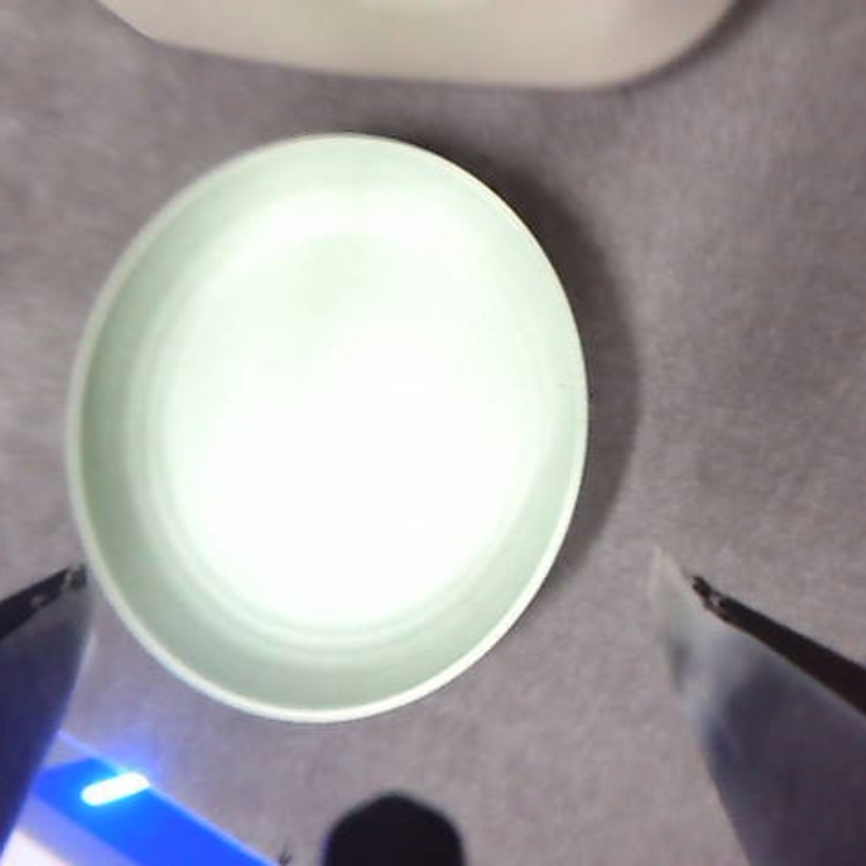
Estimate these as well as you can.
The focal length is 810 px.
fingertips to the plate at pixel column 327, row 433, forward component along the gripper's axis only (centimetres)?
Approx. 16.5 cm.
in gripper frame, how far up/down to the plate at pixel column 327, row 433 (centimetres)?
3.8 cm down.
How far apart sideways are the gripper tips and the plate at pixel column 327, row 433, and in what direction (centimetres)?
1.9 cm left.
